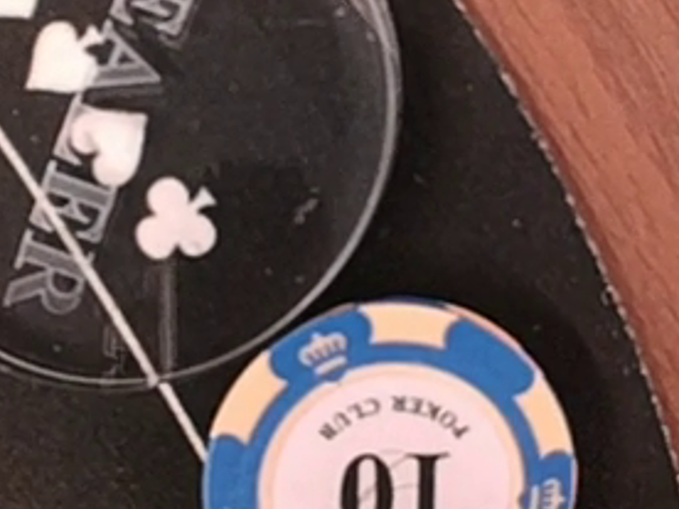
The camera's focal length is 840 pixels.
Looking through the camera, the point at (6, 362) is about 8.6 centimeters away.
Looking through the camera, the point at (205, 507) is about 8.2 centimeters away.
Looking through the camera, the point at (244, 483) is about 8.3 centimeters away.
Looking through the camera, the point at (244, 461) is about 8.3 centimeters away.
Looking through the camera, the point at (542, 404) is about 8.6 centimeters away.
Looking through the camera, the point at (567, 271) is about 9.6 centimeters away.
